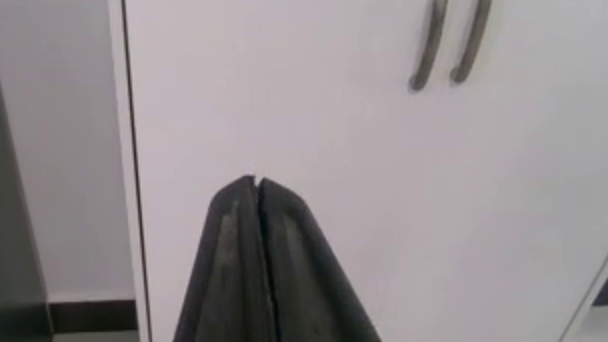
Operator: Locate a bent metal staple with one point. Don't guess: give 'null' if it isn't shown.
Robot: null
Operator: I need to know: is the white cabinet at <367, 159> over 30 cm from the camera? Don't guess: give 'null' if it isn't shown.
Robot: yes
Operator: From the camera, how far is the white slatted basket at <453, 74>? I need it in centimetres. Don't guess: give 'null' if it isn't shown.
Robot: null
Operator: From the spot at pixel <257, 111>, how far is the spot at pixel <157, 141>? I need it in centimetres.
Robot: roughly 8.3 cm
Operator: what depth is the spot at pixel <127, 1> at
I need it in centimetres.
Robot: roughly 44.6 cm
